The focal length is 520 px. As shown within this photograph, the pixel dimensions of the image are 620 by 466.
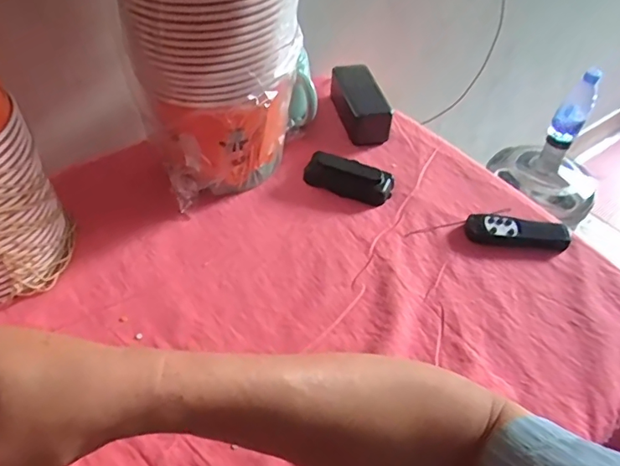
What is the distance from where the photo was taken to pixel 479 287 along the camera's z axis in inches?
21.91

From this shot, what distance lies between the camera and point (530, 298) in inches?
21.65

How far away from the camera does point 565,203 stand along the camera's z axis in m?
1.321

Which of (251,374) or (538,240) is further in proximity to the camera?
(538,240)

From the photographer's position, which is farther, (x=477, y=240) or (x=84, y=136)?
(x=84, y=136)

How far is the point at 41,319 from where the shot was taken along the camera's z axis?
0.495 m

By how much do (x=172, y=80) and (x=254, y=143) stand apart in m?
0.122

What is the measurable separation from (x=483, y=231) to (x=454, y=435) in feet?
1.045

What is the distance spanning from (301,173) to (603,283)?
371mm

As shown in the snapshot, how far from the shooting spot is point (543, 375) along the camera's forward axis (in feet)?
1.601

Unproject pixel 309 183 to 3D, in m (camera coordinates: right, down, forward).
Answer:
(-0.001, -0.062, 0.656)

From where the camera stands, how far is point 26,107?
63.7cm

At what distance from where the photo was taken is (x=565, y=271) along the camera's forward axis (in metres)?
0.579

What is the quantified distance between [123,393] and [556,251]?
0.511 meters

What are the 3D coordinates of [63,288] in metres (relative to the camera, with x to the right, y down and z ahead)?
(-0.246, 0.056, 0.520)

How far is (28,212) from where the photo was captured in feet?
1.592

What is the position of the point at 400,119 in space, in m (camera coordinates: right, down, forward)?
(0.131, -0.164, 0.753)

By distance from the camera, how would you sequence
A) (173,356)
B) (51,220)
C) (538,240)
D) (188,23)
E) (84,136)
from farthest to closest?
(84,136)
(538,240)
(51,220)
(188,23)
(173,356)

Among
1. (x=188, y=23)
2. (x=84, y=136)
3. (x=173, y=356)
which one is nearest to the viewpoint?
(x=173, y=356)

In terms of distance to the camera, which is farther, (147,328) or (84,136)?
(84,136)

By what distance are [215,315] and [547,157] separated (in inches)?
44.48

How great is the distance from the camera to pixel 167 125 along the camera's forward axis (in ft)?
1.850

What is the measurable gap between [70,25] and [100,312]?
1.107 ft
